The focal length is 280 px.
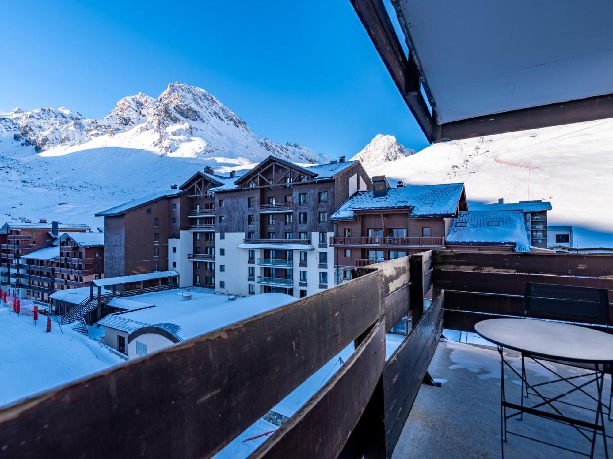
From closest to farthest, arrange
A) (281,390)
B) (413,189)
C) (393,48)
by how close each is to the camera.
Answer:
(281,390) → (393,48) → (413,189)

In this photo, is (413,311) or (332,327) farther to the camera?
(413,311)

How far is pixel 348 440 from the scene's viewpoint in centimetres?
181

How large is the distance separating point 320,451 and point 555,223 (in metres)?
49.5

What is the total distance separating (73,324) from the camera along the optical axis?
843 inches

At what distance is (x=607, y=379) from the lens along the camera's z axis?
12.1 feet

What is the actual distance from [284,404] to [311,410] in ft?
33.7

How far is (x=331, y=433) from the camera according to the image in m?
1.26

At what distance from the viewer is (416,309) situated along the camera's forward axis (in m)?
3.03

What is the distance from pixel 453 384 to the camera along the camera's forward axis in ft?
11.6

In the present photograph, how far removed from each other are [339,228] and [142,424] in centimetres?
2051

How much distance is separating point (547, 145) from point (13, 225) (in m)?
102

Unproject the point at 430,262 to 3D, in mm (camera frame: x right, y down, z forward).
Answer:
(1941, 515, 4418)

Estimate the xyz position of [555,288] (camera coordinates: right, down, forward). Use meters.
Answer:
(3.08, 0.73, 3.50)

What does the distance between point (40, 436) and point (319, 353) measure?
964 mm

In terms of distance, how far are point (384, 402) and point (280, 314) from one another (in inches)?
53.1

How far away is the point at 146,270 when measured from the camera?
28.0 meters

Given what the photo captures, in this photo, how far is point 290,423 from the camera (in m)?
1.00

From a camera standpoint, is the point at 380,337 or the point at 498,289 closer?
the point at 380,337

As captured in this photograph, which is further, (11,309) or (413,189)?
(11,309)

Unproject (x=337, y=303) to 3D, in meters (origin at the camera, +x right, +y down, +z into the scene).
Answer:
(0.16, 0.37, 1.41)

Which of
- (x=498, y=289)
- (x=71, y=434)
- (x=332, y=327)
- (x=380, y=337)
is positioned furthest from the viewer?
(x=498, y=289)

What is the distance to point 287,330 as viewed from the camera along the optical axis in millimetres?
1061
